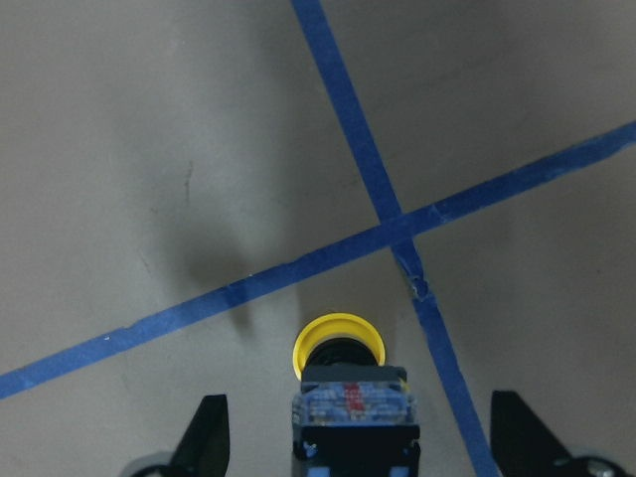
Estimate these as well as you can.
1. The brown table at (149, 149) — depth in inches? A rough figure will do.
7
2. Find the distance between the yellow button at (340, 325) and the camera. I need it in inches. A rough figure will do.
8
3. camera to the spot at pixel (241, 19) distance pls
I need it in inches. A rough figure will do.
7
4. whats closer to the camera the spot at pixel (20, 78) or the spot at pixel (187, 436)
spot at pixel (187, 436)
